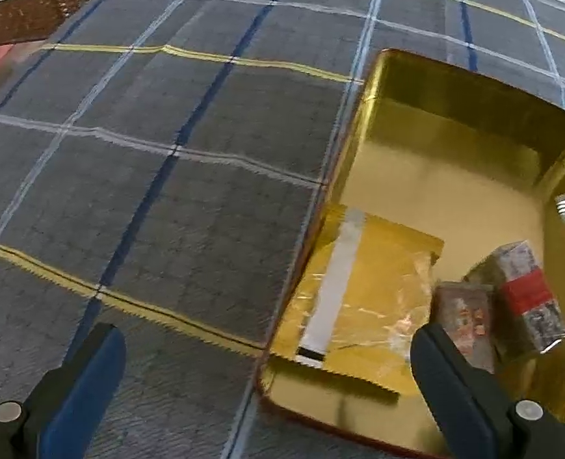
What distance separates the spot at x=539, y=303 from the camera (cm)? Number only.
17.0
What's the range from the camera to the spot at x=112, y=198 (cm)? Number only.
24.5
how far is the spot at x=539, y=303 from the spot at x=456, y=388 in real life
I need it in cm. Number only.
12.3
Estimate depth: the spot at x=344, y=103. I need it in cm. Number only.
28.9
What distance separates the spot at x=456, y=388 from the camera (cm)? Number only.
8.4
Guess how far the spot at x=371, y=368 is from the lens. I need it in cm. Number only.
17.0
Depth to the spot at x=246, y=376, please. I need it in cm. Number only.
19.1
In this picture, how far from the camera is the spot at x=300, y=380 (cm)? Number only.
19.0
